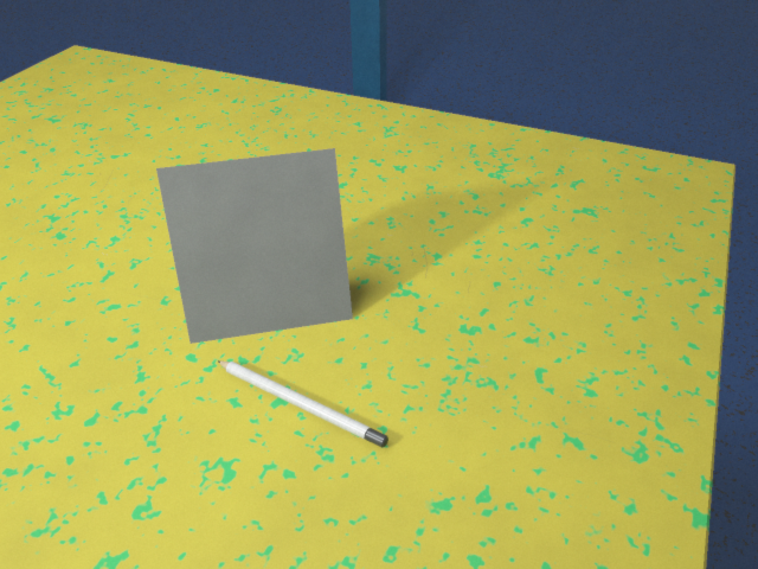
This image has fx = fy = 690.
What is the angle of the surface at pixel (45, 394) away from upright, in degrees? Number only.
90
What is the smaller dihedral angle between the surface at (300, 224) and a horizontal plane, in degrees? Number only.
70
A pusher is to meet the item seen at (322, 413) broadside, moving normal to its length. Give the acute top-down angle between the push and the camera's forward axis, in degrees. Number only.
31
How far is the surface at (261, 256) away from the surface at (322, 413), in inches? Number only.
5.2
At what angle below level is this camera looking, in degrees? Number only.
40
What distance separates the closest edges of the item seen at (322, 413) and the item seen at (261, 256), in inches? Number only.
1.1
